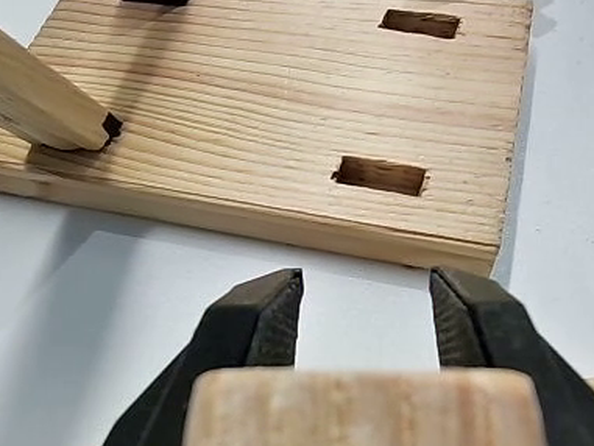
the surface at (x=81, y=144) range from camera: 21.2 cm
the surface at (x=17, y=201) camera range: 24.0 cm
the surface at (x=297, y=152) observed depth: 20.1 cm
the surface at (x=167, y=77) depth: 23.2 cm
estimated depth of the surface at (x=591, y=409): 5.5 cm
estimated 3D distance, the surface at (x=167, y=77) to the surface at (x=385, y=264): 13.4 cm
depth at the surface at (x=89, y=173): 21.3 cm
